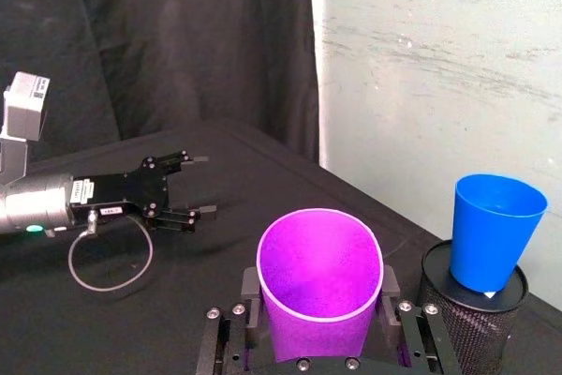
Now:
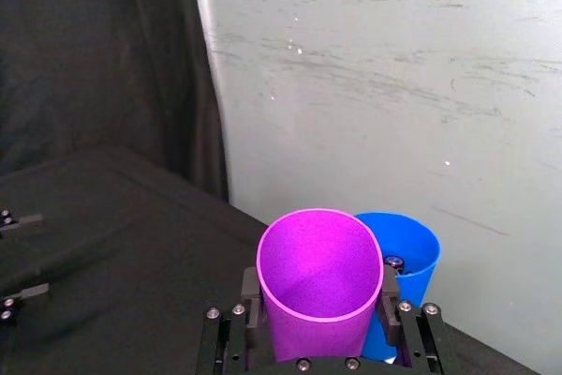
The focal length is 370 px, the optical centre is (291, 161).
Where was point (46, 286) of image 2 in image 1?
[214, 207]
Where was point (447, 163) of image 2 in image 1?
[550, 161]
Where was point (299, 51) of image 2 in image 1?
[409, 44]
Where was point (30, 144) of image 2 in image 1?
[170, 110]
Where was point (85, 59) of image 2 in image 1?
[219, 42]
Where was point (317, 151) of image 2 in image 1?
[413, 140]
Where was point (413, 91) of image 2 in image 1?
[522, 88]
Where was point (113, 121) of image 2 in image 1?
[234, 97]
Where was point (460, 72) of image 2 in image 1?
out of view
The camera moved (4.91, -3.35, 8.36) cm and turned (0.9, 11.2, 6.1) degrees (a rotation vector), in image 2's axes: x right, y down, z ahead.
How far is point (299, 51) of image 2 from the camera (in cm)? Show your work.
Same point in image 1: (409, 44)
Lens distortion: small
Without the rotation = (409, 44) rotated by (-0.9, -11.2, -6.1) degrees = (321, 47)
Shift in x = 321 - 299 = 22 px
Pixels from centre = 321 - 291 = 30 px
Depth = (focal length * move right - pixels from centre * move ahead) / shift = (370 * 4.91 - 30 * 8.36) / 22 = (1816.7 - 250.8) / 22 = 1565.9 / 22 = 71.2 cm
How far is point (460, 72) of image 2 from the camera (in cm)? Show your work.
Same point in image 1: out of view, so can't triangulate
Estimated depth ~ 52.7 cm
